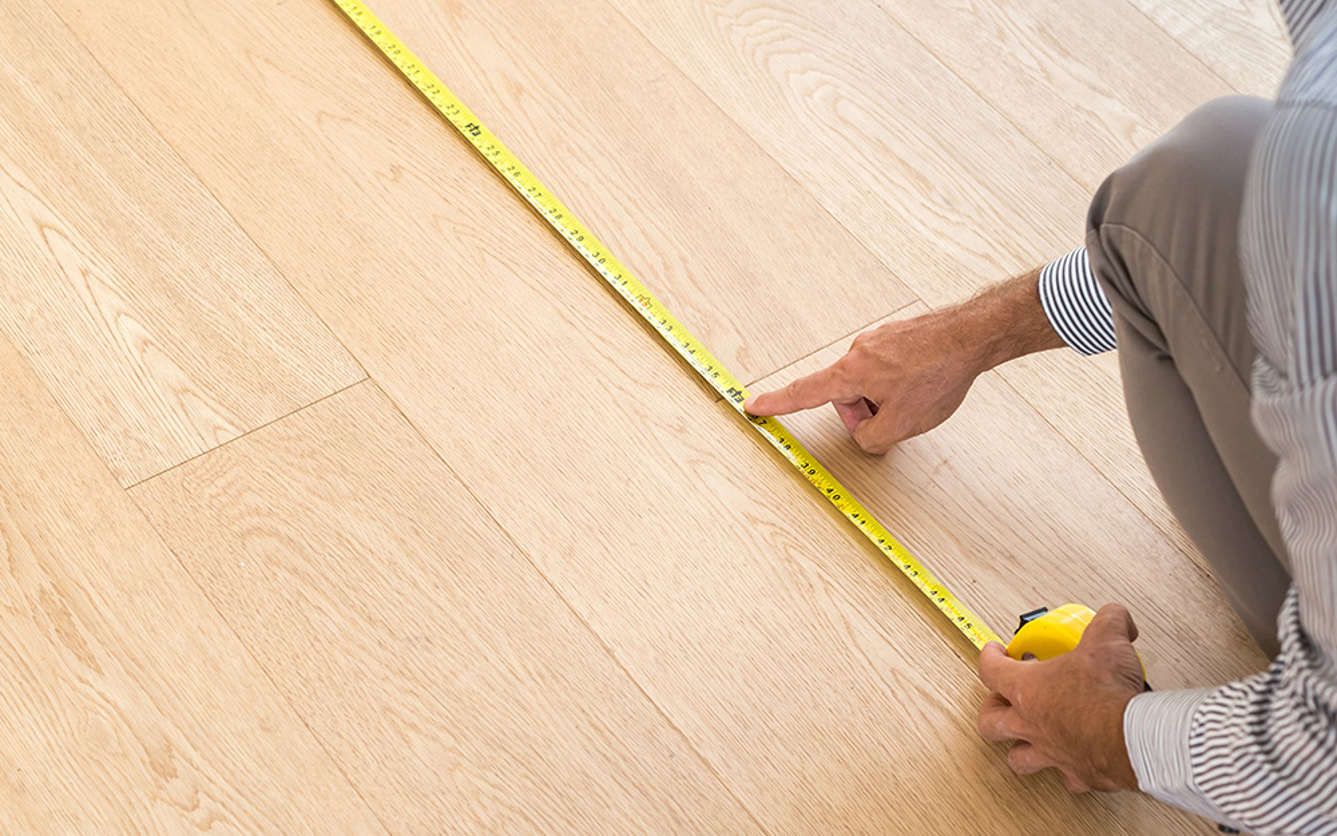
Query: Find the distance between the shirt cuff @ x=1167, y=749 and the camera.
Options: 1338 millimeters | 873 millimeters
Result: 1338 millimeters
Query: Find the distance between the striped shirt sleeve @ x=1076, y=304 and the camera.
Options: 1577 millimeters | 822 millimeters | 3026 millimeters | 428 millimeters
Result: 1577 millimeters
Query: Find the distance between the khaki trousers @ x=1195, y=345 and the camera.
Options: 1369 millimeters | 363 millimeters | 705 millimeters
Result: 1369 millimeters
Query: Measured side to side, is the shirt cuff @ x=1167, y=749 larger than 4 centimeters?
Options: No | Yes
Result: Yes
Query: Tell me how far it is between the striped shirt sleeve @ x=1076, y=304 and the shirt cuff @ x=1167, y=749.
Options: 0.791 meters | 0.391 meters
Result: 0.391 meters
